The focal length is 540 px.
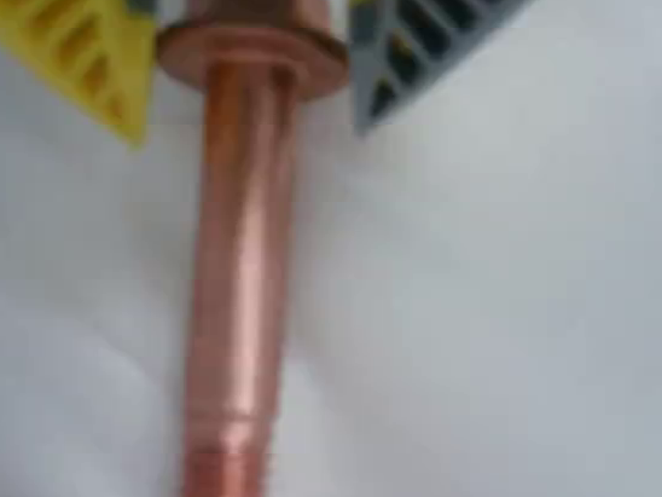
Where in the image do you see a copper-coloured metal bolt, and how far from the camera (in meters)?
[237,313], 0.138 meters

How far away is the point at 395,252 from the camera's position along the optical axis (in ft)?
0.518

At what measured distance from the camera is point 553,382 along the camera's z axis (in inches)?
6.45

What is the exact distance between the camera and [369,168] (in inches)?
6.10

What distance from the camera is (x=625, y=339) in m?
0.164

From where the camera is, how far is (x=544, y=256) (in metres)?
0.160

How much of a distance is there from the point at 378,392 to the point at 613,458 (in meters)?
0.075

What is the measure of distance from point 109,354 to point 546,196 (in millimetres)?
134

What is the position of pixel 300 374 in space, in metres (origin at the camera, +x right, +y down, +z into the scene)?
(-0.009, 0.037, 0.160)

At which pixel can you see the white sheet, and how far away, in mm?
[553, 351], 163 mm

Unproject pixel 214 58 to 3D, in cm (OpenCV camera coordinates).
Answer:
(-2.8, -4.5, 13.1)

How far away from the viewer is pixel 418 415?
163mm

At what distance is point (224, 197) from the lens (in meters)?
0.136

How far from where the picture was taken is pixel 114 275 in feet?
0.507

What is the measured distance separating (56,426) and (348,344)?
87mm

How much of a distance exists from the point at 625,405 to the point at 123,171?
0.162m
